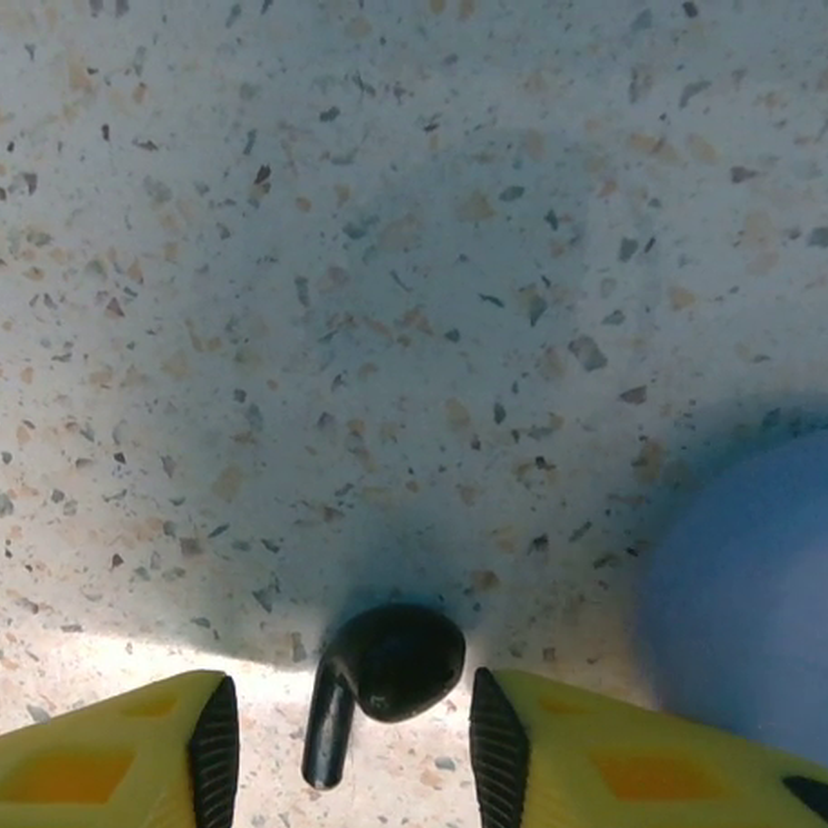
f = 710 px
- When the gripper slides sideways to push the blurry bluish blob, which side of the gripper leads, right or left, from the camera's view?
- Right
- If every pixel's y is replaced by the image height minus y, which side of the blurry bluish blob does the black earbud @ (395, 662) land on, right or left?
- Left
